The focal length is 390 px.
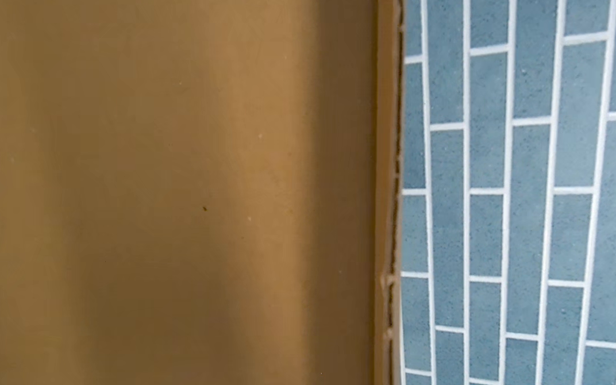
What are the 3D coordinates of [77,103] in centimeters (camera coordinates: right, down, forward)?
(-7.6, -2.6, 15.7)

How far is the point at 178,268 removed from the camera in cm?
13.7

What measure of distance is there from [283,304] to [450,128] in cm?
33.1

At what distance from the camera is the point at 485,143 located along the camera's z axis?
379 millimetres

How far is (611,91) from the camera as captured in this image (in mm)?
318

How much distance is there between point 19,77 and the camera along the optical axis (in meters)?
0.170

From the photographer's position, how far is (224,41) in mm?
127

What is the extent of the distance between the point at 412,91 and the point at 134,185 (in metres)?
0.329

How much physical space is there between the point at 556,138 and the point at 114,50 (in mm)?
357

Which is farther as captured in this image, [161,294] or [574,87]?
[574,87]

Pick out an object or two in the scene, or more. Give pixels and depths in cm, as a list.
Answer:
- brown cardboard panel (122, 193): 14.8 cm

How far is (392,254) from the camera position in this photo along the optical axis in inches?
3.09

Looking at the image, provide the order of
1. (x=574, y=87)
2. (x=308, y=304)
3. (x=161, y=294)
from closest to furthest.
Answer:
(x=308, y=304) → (x=161, y=294) → (x=574, y=87)

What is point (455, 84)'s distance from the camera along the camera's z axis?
38.7 cm

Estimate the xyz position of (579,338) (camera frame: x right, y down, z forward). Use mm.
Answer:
(289, 143, 353)

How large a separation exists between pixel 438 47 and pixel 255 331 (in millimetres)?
352

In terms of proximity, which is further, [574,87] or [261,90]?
[574,87]

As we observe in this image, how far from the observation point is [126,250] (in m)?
0.147
